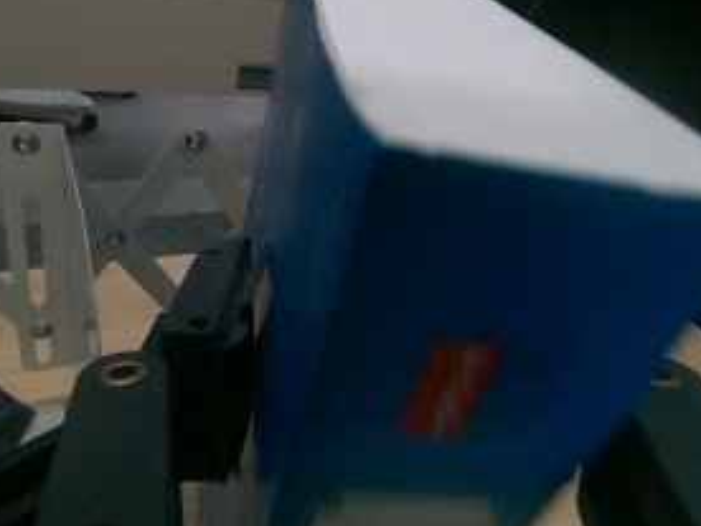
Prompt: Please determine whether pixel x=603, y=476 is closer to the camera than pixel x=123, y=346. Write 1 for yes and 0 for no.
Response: 1

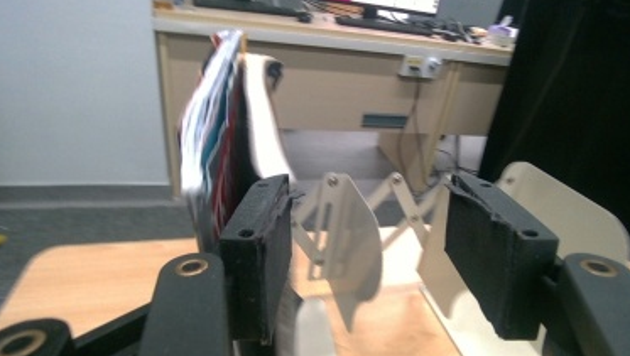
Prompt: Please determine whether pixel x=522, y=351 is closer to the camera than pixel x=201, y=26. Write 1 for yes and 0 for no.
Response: 1

